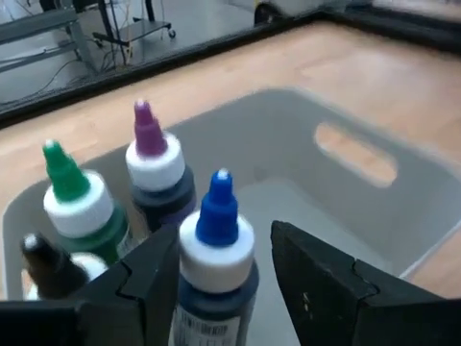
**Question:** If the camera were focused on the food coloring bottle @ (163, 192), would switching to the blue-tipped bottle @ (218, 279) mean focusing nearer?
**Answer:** Yes.

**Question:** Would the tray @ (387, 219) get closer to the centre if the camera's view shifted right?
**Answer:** Yes.

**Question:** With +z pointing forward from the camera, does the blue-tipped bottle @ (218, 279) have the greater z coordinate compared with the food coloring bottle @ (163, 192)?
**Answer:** No.

